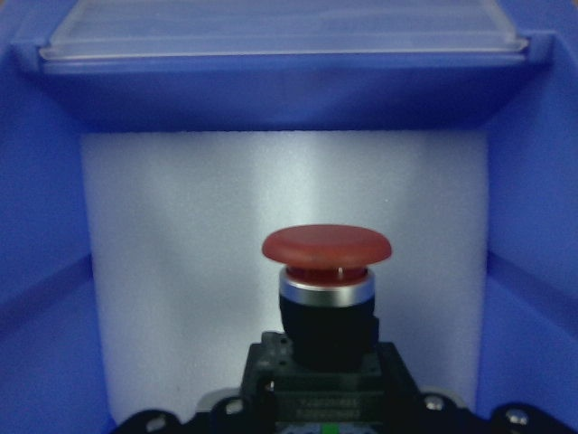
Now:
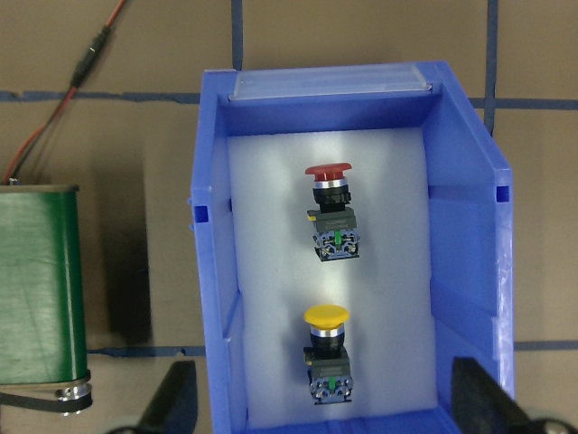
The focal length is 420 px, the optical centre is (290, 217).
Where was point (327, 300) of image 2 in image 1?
out of view
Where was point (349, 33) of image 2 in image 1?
out of view
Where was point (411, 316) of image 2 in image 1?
out of view
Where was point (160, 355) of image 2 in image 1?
out of view
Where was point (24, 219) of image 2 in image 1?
out of view
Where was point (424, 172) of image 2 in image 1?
[482, 224]
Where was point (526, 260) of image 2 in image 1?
out of view
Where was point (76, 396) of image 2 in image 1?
out of view
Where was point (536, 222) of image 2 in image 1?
out of view
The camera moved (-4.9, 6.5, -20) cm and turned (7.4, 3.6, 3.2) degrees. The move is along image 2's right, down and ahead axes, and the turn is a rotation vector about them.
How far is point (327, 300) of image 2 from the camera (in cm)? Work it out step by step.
Same point in image 1: out of view, so can't triangulate
Estimated depth: about 39.3 cm
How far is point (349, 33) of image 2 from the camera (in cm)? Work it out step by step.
Same point in image 1: out of view, so can't triangulate
Estimated depth: about 40.9 cm
